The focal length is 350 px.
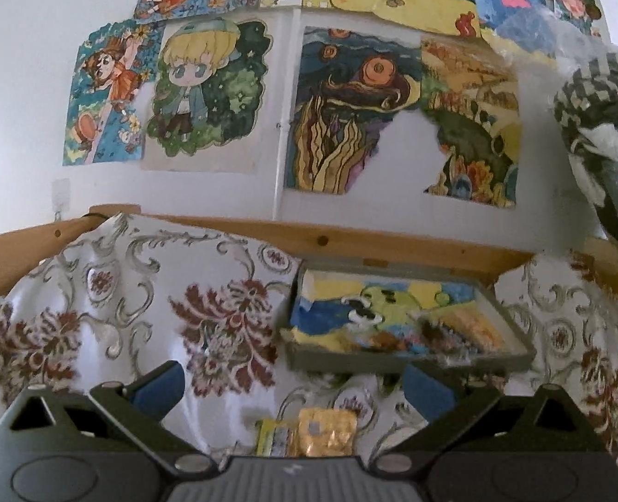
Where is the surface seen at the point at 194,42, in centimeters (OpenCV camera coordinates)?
(-24.8, -47.5, 63.4)

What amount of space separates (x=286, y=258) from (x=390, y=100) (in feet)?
1.321

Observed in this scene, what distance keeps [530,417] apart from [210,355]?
0.368 meters

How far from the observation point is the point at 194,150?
67.3 centimetres

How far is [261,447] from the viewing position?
11.85 inches

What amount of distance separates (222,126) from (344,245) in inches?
13.94

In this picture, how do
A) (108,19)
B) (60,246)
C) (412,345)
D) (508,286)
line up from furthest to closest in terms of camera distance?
(108,19) > (508,286) > (60,246) > (412,345)

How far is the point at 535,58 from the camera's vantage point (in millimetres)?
629

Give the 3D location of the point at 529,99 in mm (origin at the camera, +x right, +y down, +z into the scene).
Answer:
(540, -384, 653)

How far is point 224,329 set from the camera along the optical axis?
417 millimetres

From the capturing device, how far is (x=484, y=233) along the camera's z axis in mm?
709

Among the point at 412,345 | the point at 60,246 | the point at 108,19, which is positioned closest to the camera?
the point at 412,345

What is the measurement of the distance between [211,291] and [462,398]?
402 mm

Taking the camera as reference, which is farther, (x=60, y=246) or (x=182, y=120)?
(x=182, y=120)

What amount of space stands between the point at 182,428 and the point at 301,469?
11.02 inches

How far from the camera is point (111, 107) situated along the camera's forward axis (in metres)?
0.654

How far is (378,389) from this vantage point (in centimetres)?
40.4

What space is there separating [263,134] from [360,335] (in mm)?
451

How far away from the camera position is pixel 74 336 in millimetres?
293

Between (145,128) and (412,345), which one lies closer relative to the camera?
(412,345)

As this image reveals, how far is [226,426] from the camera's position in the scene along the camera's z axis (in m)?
0.313

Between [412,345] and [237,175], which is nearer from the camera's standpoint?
[412,345]

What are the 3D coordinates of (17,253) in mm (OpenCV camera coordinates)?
(-429, -8, 370)
